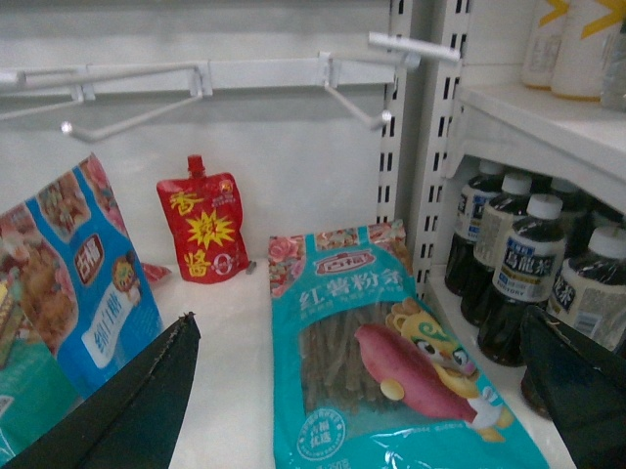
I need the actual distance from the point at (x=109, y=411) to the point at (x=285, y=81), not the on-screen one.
about 45.2 centimeters
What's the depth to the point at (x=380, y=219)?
about 61.4 centimeters
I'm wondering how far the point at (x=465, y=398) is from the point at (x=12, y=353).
about 39.3 centimeters
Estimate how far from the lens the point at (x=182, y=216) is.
about 50.4 centimeters
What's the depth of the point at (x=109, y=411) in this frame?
about 6.7 centimeters
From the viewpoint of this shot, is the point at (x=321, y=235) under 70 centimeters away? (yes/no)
yes
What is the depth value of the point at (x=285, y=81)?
about 46.0 centimeters
